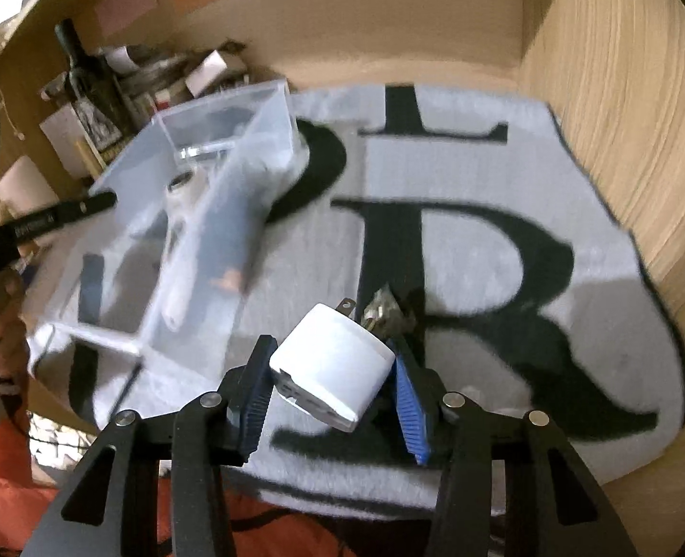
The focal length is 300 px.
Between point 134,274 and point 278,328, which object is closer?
point 278,328

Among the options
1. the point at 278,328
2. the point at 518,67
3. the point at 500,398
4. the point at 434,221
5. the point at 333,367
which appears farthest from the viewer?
the point at 518,67

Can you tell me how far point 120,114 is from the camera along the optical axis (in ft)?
0.897

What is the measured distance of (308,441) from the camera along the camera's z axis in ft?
0.432

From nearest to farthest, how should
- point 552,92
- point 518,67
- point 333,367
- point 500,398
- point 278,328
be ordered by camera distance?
point 333,367, point 500,398, point 278,328, point 552,92, point 518,67

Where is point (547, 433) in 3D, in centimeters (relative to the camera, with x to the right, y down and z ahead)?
(5.8, 4.4, 5.9)

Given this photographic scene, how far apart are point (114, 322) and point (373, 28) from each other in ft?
1.556

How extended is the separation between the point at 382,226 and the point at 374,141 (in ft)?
0.400

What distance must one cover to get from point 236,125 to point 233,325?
21.7 cm

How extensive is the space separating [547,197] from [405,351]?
206mm

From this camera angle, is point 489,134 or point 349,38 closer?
point 489,134

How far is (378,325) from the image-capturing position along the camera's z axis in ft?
0.471

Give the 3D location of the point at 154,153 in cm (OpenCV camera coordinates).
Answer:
(-20.7, -13.8, 25.7)

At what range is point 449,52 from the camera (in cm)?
31.8

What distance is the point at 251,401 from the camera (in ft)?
0.259

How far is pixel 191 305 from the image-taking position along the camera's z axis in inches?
5.18

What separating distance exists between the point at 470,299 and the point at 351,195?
125 mm

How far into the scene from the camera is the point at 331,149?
277 mm

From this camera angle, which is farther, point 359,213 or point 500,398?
point 359,213

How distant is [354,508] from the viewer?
4.23 inches

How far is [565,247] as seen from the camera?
17.2 cm

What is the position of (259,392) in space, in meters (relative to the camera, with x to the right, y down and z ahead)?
(-0.026, 0.037, 0.088)

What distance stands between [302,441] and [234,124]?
296mm
